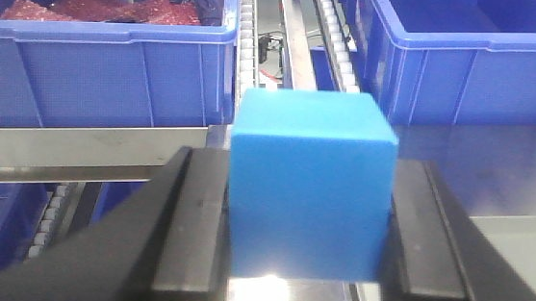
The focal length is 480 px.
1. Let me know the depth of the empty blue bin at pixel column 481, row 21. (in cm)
99.0 cm, roughly.
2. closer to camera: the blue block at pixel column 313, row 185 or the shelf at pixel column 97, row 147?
The blue block sits closer.
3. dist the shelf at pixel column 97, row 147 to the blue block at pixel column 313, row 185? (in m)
It comes to 0.595 m.
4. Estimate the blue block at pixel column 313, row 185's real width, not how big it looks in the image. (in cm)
About 3.3 cm.
